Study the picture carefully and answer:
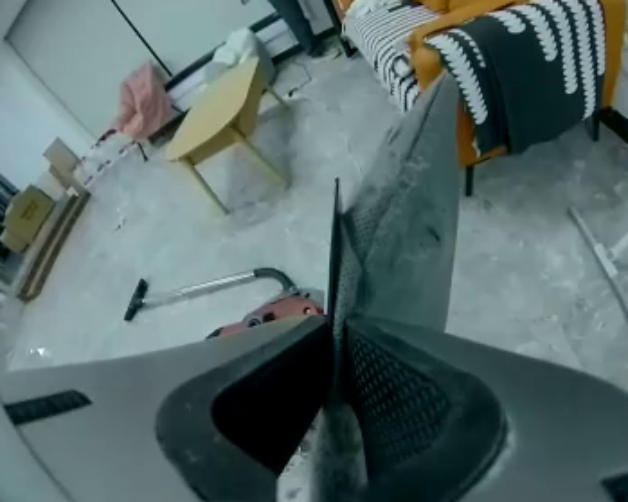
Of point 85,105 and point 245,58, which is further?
point 85,105

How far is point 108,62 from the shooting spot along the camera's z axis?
2.475 meters

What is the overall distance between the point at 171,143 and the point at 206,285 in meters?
0.750

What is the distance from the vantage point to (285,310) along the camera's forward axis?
482 mm

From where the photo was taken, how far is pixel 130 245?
6.479ft

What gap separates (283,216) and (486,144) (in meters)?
0.911

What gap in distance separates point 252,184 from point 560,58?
1496 mm

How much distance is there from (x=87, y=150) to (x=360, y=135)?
432.4cm

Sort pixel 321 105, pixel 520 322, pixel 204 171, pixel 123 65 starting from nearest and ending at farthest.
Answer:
pixel 520 322
pixel 321 105
pixel 204 171
pixel 123 65

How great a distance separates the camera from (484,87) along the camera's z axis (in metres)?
0.481

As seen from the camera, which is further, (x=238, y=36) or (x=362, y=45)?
(x=238, y=36)

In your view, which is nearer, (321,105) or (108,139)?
(321,105)

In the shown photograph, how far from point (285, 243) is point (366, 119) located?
2.630 feet

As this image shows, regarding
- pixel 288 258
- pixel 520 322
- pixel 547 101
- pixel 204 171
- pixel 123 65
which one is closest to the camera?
pixel 547 101

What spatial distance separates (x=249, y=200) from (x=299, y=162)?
0.349 metres

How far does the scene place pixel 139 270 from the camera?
171.4 centimetres

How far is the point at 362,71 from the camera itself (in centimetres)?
162.2

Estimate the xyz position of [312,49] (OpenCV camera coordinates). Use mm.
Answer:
(-40, -1760, 1975)

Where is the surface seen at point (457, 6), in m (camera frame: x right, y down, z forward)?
(0.568, -0.933, 0.702)

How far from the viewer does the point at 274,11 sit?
2241 mm

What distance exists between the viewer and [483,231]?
0.789 meters

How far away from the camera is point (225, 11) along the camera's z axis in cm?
219.4

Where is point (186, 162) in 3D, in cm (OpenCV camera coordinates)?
(-63.7, -41.0, 123.0)
